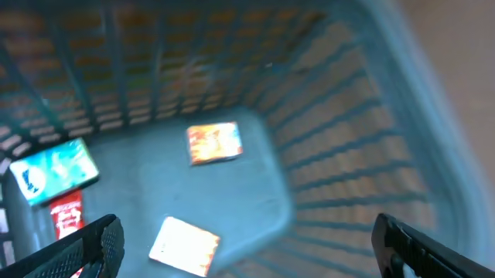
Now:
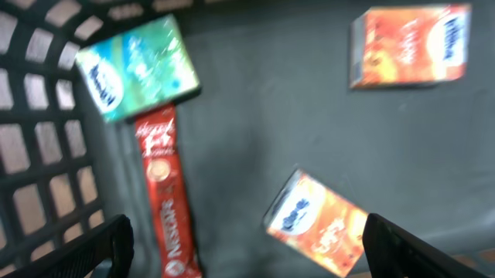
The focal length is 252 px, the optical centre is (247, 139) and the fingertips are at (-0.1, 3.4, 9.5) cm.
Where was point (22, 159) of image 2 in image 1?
out of view
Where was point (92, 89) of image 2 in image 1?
[21, 185]
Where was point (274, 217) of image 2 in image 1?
[155, 249]
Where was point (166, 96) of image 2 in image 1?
[76, 183]
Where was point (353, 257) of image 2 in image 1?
[208, 261]
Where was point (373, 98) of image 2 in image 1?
[204, 169]
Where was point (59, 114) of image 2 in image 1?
out of view
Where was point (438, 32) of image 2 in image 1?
[223, 134]
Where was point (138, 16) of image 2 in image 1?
[57, 140]
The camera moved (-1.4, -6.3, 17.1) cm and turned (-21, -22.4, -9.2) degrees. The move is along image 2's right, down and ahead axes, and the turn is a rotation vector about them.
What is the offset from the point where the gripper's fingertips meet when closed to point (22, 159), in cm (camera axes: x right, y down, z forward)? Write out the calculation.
Same point in image 1: out of view, so can't triangulate
Depth by eye ≈ 15.7 cm
Right of the camera ≈ -14.2 cm
Down from the camera ≈ 1.2 cm
From the fingertips = (right, down, depth) − fingertips = (-14.2, 1.2, 15.7) − (-0.1, 3.4, 9.5) = (-14.1, -2.2, 6.2) cm
Between the fingers? no
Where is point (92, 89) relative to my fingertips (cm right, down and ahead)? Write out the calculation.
Same point in image 1: (21, 185)
Lens distortion: small
Corrected for the turn = (21, 185) rotated by (21, 22.4, 9.2) degrees = (158, 68)
Shift in x = 158 − 92 = 66 px
Pixels from centre = 158 − 247 = -89 px
Depth = (focal length × move right − pixels from centre × move ahead) ÷ shift = (252 × (-1.4) − (-89) × 17.1) ÷ 66 = (-352.8 − (-1521.9)) ÷ 66 = 1169.1 ÷ 66 = 17.7 cm
Right of the camera ≈ -11.1 cm
Down from the camera ≈ -3.6 cm
From the fingertips = (right, down, depth) − fingertips = (-11.1, -3.6, 17.7) − (-0.1, 3.4, 9.5) = (-11.0, -7.0, 8.2) cm
Between the fingers? no
